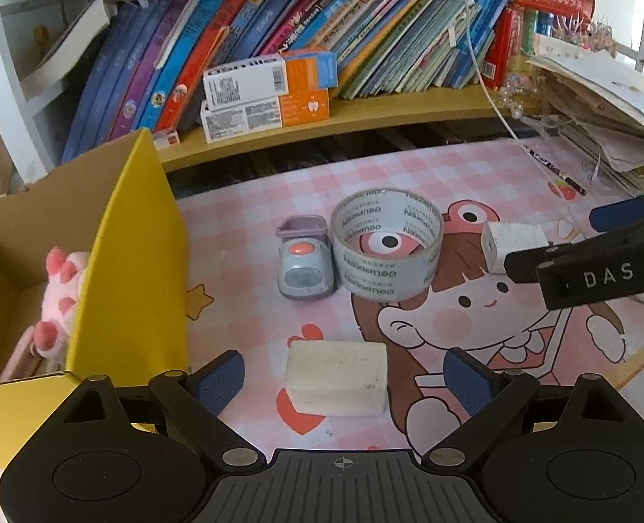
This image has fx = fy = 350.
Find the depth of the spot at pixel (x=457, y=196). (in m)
0.34
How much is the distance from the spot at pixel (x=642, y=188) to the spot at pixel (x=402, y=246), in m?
0.35
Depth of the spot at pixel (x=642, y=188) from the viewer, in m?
0.30
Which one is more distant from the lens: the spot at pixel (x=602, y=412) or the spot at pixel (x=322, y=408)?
spot at pixel (x=322, y=408)
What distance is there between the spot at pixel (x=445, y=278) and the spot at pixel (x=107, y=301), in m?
0.23
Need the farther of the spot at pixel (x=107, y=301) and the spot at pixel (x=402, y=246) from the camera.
spot at pixel (x=402, y=246)
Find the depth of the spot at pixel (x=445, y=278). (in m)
0.26
